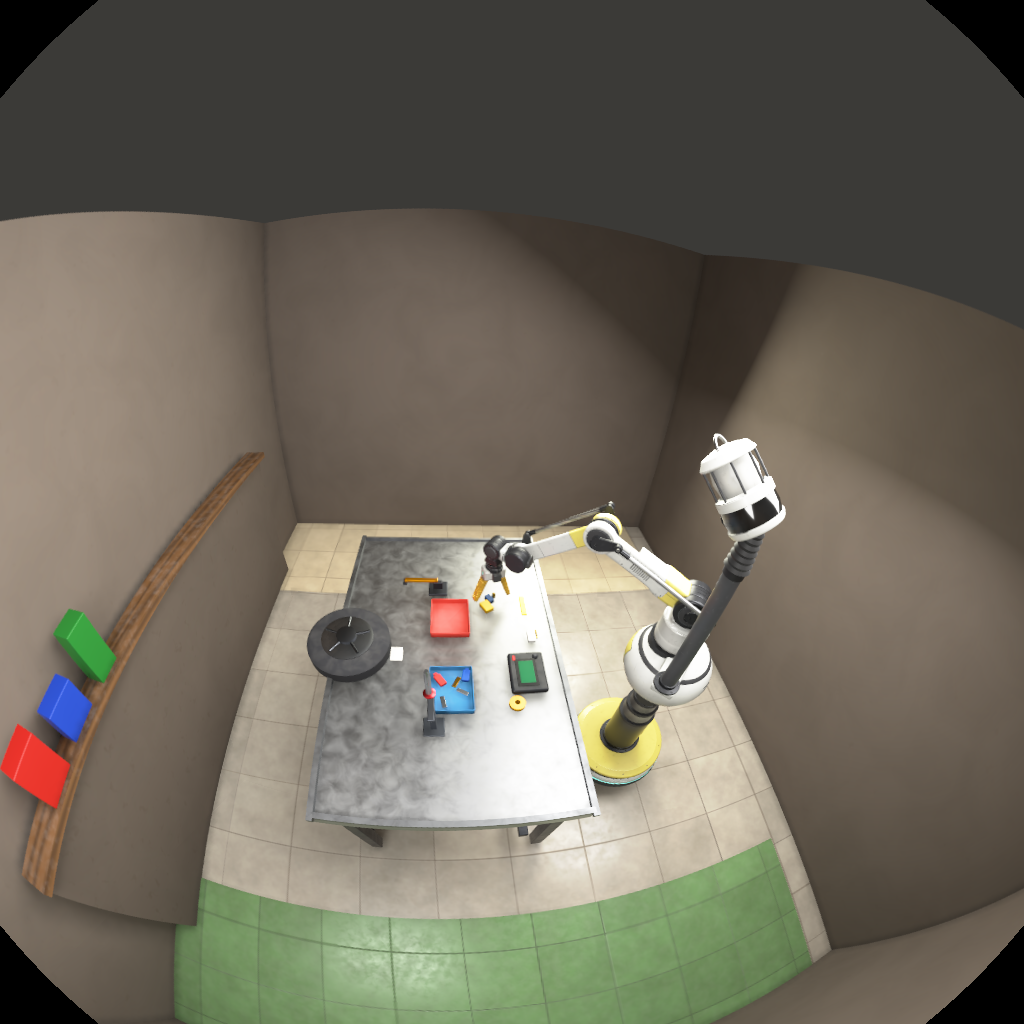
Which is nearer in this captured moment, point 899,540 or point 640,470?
point 899,540

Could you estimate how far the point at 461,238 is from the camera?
6.880ft

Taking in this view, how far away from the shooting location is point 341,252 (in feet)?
6.642

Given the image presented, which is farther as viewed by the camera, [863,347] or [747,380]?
[747,380]

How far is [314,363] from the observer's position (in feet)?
7.942

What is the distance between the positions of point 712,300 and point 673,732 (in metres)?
2.806

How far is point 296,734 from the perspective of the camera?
5.427 feet

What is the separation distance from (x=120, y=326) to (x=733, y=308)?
10.647ft

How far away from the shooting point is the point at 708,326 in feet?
7.734

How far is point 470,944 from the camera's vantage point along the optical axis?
3.011ft

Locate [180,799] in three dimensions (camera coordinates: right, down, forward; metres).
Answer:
(-1.445, 1.253, 0.959)

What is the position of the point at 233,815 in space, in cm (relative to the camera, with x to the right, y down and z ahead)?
(-135.1, 147.2, 117.7)

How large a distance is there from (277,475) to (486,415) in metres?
1.683

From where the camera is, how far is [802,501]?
5.404 feet

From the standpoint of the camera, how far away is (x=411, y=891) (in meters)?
1.105

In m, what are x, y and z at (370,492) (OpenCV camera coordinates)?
(-1.143, -0.157, 3.064)

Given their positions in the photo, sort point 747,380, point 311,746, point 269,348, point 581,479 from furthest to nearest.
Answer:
point 581,479 → point 269,348 → point 747,380 → point 311,746

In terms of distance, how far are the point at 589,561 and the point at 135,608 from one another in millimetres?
2959

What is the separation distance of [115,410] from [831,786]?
3.538m

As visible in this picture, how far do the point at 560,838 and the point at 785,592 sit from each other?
1.679m

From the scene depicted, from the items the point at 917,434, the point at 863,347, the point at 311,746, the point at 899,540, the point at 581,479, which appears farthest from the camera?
the point at 581,479

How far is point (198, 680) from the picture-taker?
4.460ft

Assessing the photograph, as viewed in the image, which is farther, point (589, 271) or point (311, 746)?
point (589, 271)
